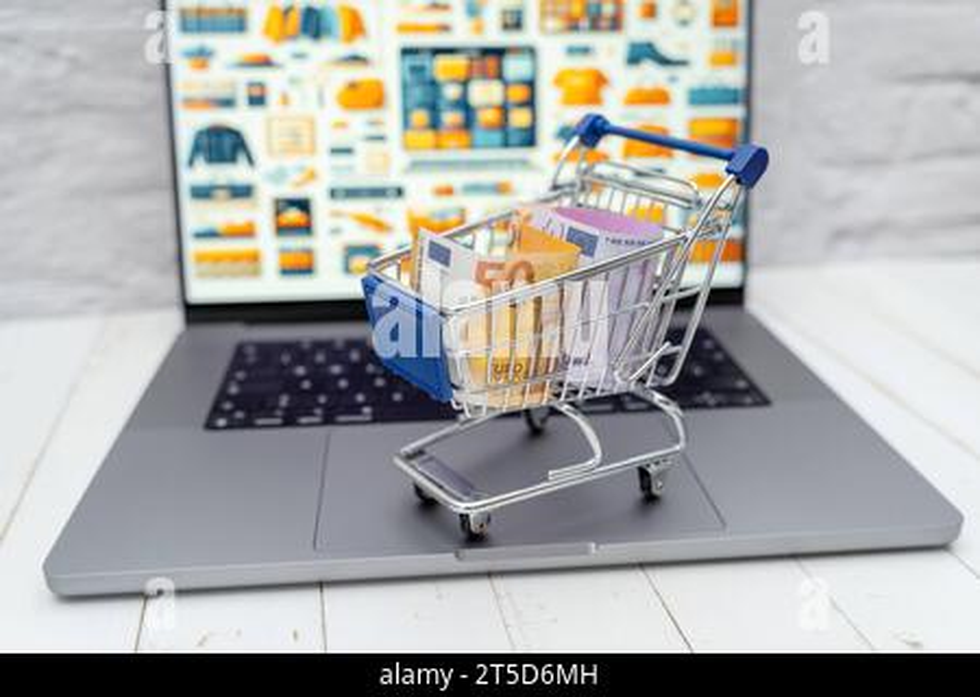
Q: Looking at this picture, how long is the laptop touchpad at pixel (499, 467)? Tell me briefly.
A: Approximately 161 mm.
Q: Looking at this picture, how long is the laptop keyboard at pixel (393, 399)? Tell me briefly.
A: Approximately 272 mm.
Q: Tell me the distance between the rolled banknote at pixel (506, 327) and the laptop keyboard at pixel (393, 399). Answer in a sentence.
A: That's roughly 180 mm.
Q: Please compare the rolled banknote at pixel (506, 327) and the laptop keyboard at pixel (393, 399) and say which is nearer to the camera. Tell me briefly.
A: Looks like the rolled banknote.
